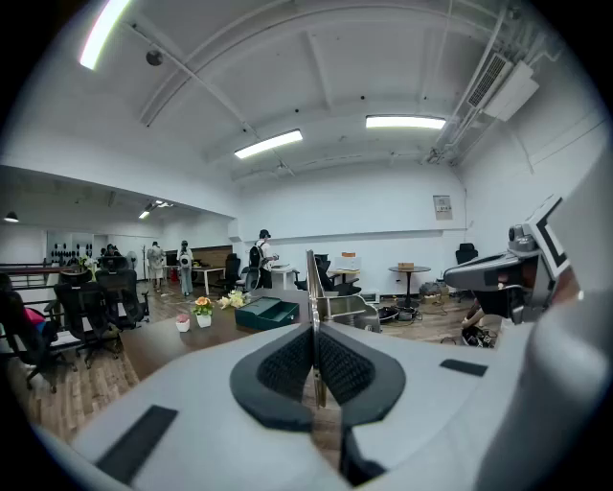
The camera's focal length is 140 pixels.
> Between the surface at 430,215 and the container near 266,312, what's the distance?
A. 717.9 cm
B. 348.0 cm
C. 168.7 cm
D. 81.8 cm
B
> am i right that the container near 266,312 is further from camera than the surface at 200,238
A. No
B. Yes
A
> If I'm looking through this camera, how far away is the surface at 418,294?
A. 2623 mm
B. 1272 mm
A
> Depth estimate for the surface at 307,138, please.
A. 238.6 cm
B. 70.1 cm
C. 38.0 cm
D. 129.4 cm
A
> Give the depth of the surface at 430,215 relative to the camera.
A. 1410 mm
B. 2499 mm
B
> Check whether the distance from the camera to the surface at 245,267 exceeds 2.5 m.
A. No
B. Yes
B
